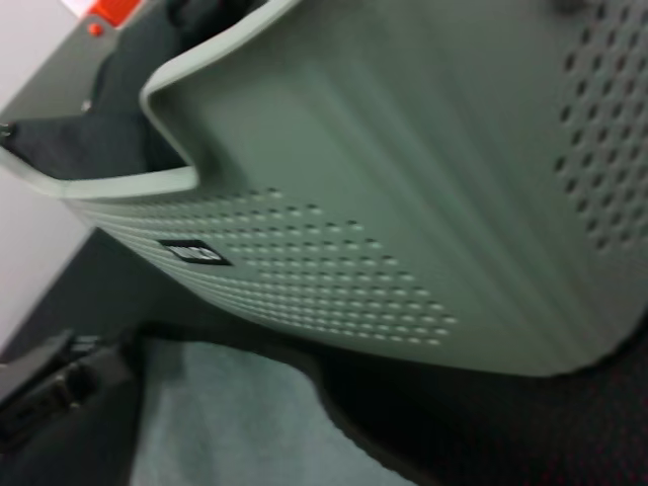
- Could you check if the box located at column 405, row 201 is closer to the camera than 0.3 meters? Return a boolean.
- True
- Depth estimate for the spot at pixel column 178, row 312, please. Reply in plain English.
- Around 0.505 meters.
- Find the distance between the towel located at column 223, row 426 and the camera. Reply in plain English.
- The camera is 0.379 meters from the towel located at column 223, row 426.
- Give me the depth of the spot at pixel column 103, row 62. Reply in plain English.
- 0.442 meters.
